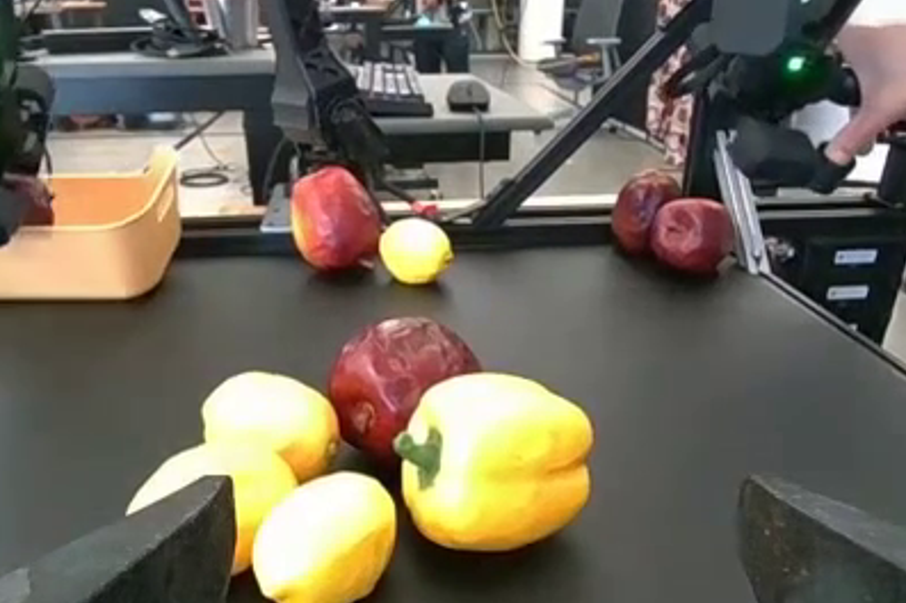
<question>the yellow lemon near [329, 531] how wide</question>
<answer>approx. 2.4 inches</answer>
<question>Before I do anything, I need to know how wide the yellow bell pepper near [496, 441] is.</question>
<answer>approx. 3.1 inches</answer>
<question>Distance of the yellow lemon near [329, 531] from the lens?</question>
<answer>approx. 11.4 inches</answer>
